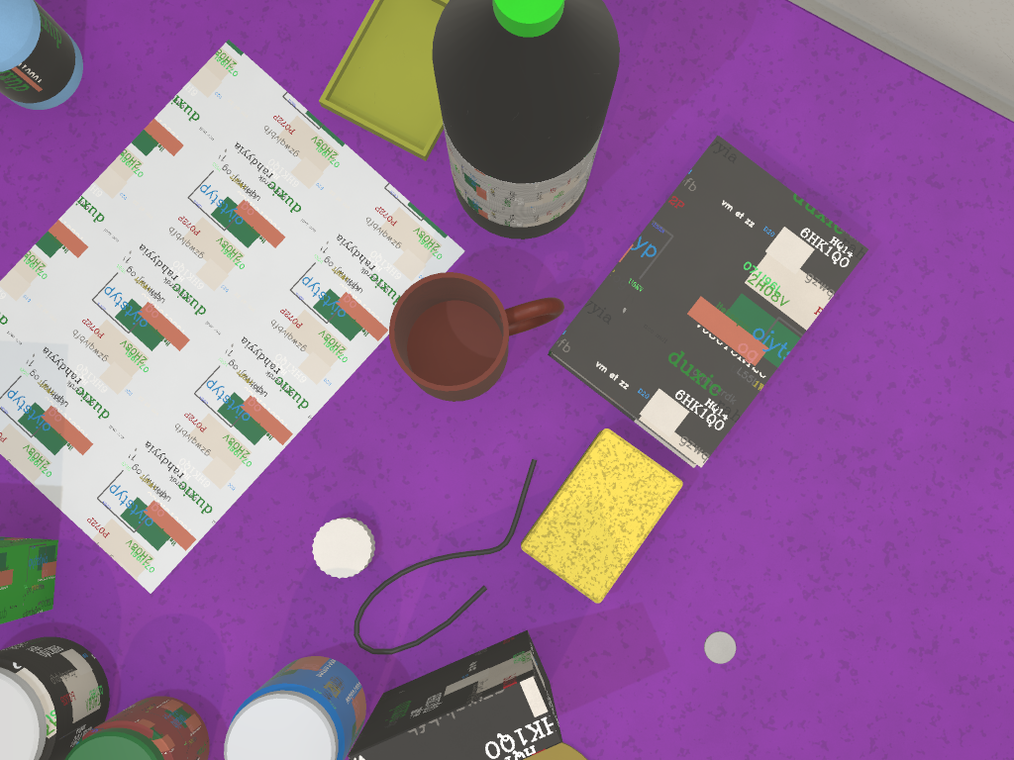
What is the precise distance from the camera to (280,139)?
2.700 feet

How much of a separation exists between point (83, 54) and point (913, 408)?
588 millimetres

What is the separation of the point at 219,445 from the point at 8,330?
0.156 m

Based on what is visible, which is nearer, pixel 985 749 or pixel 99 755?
pixel 99 755

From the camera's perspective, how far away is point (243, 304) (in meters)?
0.815

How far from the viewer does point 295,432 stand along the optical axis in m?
0.808

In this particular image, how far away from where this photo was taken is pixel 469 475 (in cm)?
80.6

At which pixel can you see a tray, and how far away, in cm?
[391, 75], 82.4 cm

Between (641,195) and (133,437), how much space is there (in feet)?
1.192

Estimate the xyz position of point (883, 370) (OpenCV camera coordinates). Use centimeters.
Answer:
(24.3, -0.6, 81.2)

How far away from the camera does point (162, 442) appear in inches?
31.79

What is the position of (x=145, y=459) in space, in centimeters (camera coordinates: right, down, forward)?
(-23.2, 5.1, 80.7)

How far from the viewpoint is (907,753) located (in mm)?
793

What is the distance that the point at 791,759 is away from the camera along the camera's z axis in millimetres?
793

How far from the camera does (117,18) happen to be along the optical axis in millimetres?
829

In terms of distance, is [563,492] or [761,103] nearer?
[563,492]

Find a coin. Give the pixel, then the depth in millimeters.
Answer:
(720,647), 796 millimeters

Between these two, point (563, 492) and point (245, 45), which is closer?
point (563, 492)

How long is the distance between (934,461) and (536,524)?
0.858 ft
